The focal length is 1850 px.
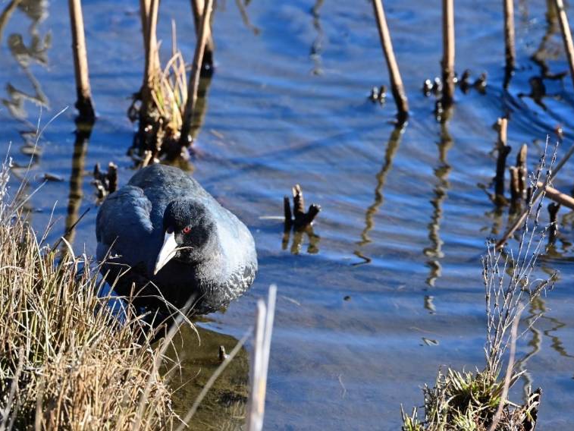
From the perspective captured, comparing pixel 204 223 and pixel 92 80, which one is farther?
pixel 92 80

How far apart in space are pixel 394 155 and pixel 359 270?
3320 mm

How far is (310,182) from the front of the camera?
14360mm

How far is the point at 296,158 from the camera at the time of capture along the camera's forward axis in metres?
15.0

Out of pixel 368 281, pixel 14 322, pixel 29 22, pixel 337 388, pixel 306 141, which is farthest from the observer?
pixel 29 22

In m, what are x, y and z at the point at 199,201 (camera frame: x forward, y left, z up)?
(10.32, 0.49, 0.08)

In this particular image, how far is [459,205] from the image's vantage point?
13.9 metres

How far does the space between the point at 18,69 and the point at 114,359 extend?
964cm

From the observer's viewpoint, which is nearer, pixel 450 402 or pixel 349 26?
pixel 450 402

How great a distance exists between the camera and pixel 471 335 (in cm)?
1075

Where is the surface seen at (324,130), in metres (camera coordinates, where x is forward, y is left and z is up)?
(15.83, -0.33, 0.73)

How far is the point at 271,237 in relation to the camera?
1284cm

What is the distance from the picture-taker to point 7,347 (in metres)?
7.90

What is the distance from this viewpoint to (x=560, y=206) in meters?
13.1

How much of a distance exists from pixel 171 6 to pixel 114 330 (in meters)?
10.6

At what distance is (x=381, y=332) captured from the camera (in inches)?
426

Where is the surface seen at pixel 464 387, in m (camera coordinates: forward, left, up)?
(8.13, -0.78, -0.76)

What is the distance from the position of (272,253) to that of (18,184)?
2.21 m

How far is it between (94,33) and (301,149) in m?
3.81

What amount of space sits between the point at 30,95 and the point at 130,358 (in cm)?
820

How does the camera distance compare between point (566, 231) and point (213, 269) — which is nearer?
point (213, 269)

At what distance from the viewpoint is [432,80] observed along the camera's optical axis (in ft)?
57.2

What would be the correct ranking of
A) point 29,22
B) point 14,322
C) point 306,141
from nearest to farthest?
point 14,322, point 306,141, point 29,22
